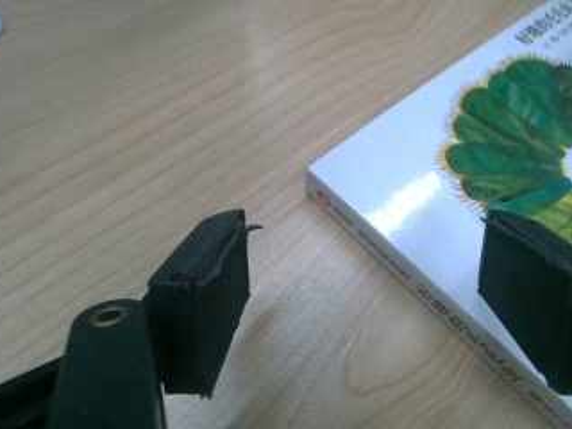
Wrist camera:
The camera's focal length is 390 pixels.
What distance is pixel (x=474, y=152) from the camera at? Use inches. That's 5.4 inches.
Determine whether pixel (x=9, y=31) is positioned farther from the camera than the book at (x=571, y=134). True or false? True
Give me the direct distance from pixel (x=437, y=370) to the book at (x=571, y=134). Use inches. Around 4.2 inches.
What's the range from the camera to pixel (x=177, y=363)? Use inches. I'd say 2.6 inches.
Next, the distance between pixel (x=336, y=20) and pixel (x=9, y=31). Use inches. The distance is about 6.2 inches.
